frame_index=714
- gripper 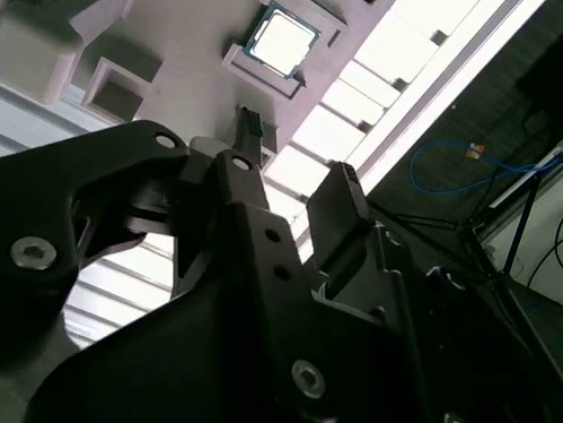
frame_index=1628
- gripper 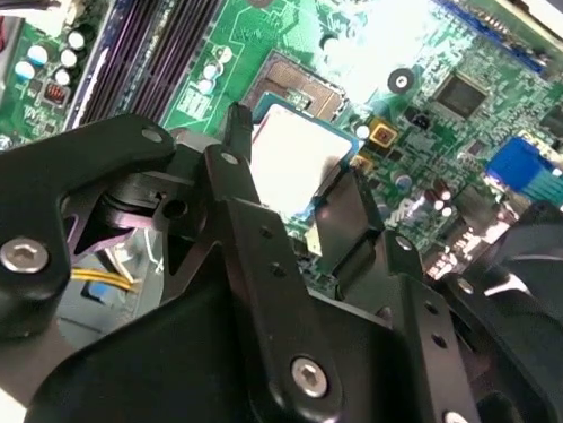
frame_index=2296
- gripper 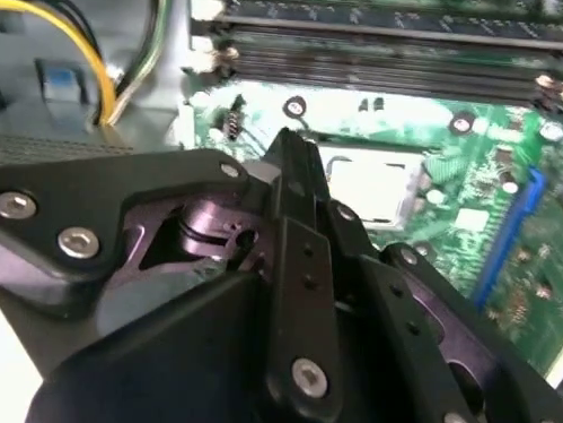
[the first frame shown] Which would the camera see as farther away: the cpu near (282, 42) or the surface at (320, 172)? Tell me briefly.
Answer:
The more distant is the surface at (320, 172).
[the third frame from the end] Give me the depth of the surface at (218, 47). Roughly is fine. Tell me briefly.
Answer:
About 29 centimeters.
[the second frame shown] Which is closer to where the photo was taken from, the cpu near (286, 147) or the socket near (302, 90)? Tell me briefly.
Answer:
The cpu is nearer.
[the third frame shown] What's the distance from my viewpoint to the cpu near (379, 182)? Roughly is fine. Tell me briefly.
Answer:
22 centimeters from the camera.
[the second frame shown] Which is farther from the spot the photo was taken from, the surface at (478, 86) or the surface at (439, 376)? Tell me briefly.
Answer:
That would be the surface at (478, 86).
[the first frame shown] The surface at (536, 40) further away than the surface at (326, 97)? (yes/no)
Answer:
Yes.
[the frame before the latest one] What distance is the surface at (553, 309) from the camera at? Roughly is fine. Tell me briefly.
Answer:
17 centimeters, roughly.
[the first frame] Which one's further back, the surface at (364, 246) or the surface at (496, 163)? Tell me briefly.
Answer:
It would be the surface at (496, 163).
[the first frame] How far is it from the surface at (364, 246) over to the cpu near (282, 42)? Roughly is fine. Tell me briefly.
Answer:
About 20 centimeters apart.
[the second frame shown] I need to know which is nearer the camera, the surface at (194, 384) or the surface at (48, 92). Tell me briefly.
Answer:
The surface at (194, 384), by the look of it.
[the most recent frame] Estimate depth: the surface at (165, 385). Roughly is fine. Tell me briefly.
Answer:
Depth: 6 centimeters.
